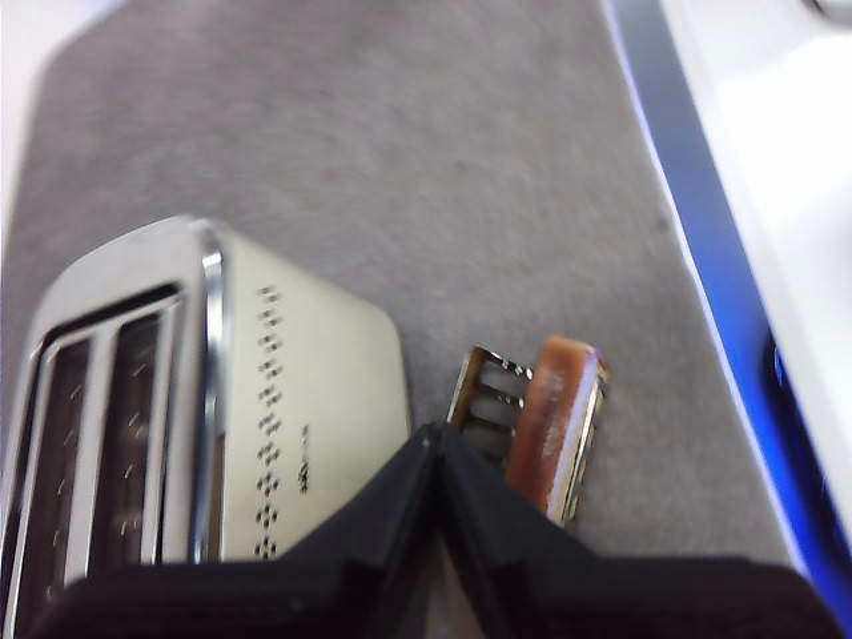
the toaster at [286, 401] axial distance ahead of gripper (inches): 6.3
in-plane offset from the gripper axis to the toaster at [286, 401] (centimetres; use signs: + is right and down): [-7.5, 7.1]
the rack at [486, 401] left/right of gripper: right
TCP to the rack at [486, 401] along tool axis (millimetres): 223
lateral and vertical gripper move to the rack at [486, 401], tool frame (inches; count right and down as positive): [1.2, 4.1]
